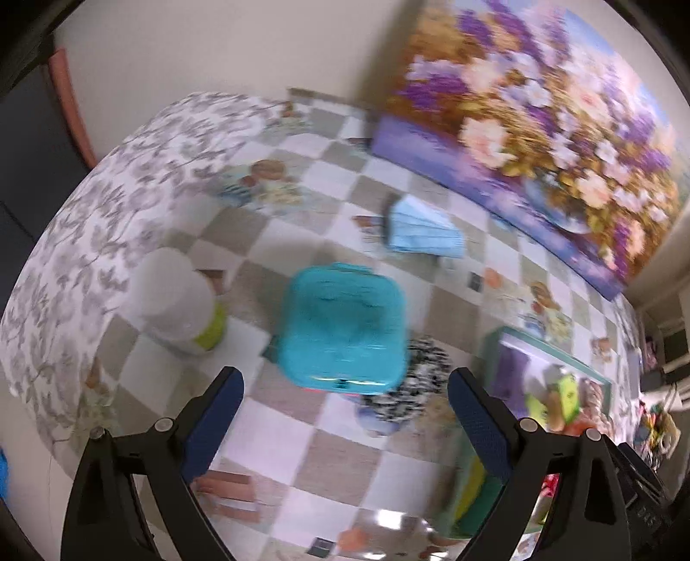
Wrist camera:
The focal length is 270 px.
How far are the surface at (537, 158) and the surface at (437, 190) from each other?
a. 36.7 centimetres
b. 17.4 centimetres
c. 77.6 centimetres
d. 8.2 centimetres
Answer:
b.
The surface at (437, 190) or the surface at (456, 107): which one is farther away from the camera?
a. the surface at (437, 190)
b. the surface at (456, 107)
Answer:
a.
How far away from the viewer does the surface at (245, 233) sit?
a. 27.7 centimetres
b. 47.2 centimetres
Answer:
a.
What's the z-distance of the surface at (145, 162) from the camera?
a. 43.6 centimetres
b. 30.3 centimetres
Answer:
b.
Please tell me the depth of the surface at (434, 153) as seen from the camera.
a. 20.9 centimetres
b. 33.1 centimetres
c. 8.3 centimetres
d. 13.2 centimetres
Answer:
b.
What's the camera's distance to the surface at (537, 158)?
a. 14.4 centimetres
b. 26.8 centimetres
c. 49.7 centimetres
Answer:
b.
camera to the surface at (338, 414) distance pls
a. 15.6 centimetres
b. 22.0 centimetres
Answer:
b.
